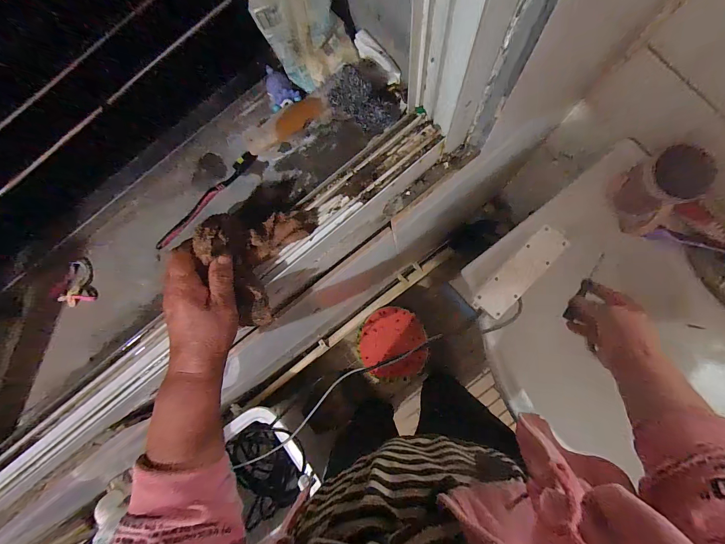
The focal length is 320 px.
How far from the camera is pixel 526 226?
536 millimetres

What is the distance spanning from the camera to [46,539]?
2.341ft

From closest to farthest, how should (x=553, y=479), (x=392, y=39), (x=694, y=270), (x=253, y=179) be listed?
1. (x=553, y=479)
2. (x=392, y=39)
3. (x=253, y=179)
4. (x=694, y=270)

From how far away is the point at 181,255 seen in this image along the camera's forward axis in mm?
318

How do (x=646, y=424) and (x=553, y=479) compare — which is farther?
(x=646, y=424)

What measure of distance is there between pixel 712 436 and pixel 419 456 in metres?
0.302

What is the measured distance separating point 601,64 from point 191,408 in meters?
0.741

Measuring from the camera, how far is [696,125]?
17.96 inches

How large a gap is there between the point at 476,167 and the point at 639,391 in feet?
2.112

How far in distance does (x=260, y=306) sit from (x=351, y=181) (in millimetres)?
182

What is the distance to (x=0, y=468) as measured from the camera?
41.9 cm

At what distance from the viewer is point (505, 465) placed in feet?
1.084

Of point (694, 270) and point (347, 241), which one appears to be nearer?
point (347, 241)

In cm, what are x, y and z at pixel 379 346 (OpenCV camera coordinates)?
(5.7, 25.2, 108.1)

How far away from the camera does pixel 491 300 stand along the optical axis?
1.685 feet

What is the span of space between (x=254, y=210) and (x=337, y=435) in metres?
0.908

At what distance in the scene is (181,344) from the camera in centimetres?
31.1

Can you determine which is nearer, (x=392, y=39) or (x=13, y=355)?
(x=392, y=39)

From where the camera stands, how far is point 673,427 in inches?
13.95

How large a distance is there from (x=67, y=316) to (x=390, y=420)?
0.981m

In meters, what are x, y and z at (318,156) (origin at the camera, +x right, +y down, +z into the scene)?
(-0.059, -0.154, 0.425)

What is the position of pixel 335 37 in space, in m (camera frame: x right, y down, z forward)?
(-0.034, -0.291, 0.396)

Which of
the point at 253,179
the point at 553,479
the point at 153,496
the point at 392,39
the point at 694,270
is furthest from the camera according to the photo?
the point at 694,270
